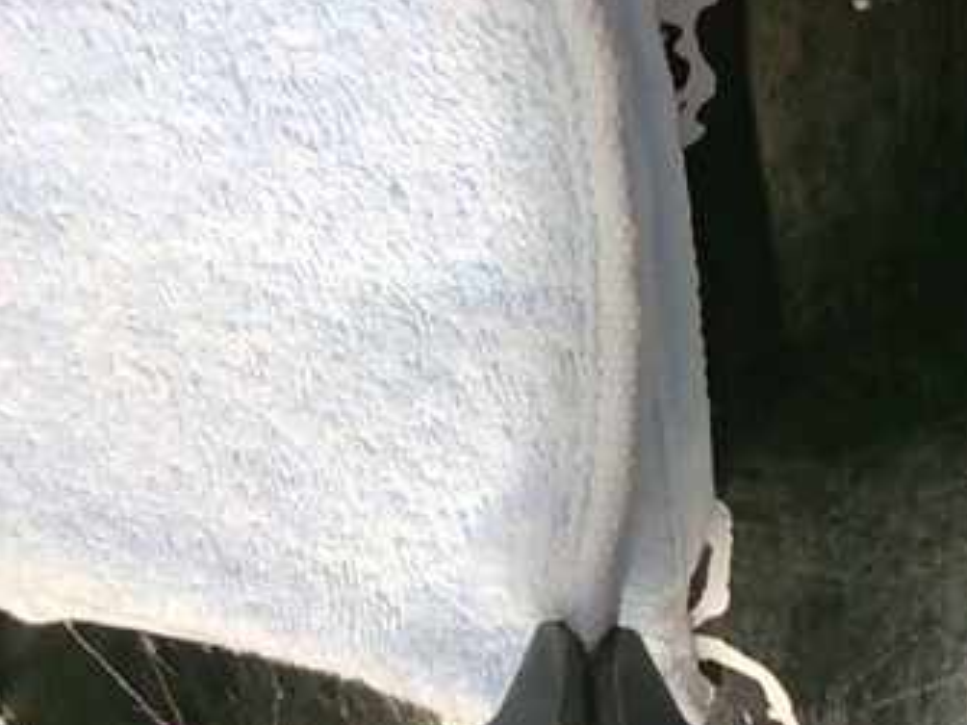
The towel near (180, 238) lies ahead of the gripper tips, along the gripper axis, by 2.0 inches.
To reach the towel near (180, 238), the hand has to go left.
